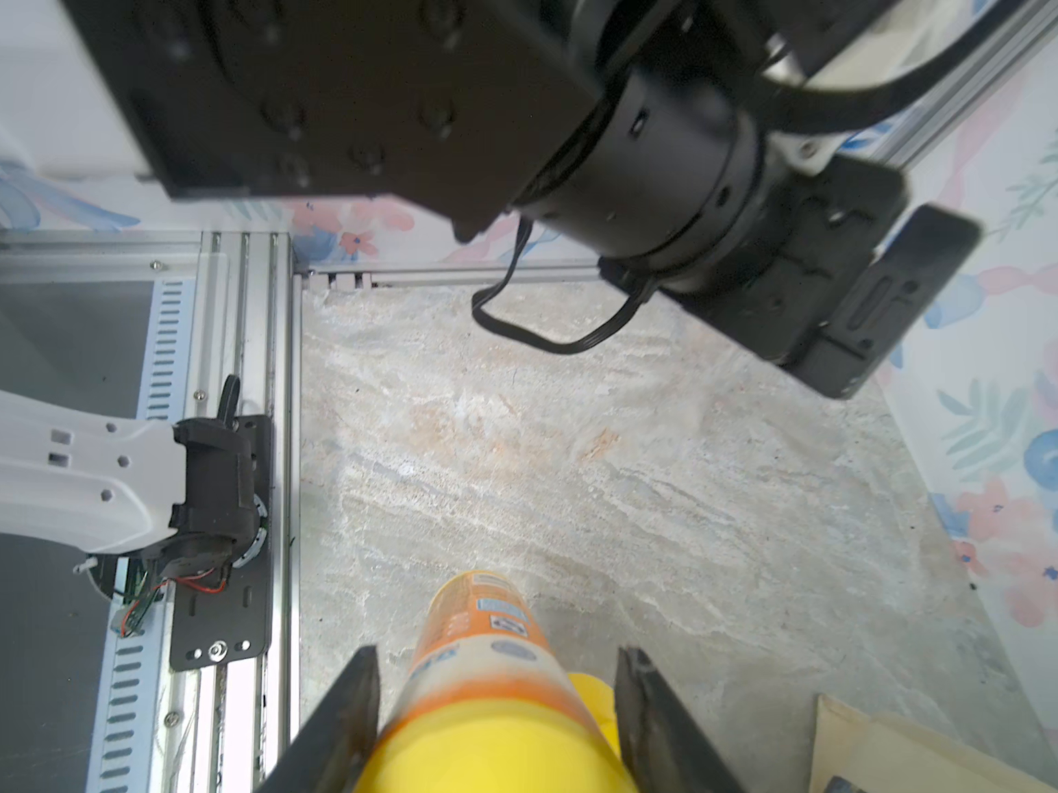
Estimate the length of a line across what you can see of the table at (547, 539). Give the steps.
True size ≈ 71.8 cm
Opposite edges: (301, 523), (963, 568)
Size in pixels = √((963 − 301)² + (568 − 523)²) = 664 px
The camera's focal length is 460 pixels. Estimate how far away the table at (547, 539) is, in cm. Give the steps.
Distance from the camera = focal length × true size / size in pixels = 460 × 71.8 / 664 = 49.7 cm
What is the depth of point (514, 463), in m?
0.48
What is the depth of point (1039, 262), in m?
0.46
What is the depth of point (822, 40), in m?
0.09
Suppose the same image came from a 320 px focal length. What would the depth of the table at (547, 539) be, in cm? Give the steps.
Distance from the camera = focal length × true size / size in pixels = 320 × 71.8 / 664 = 34.6 cm
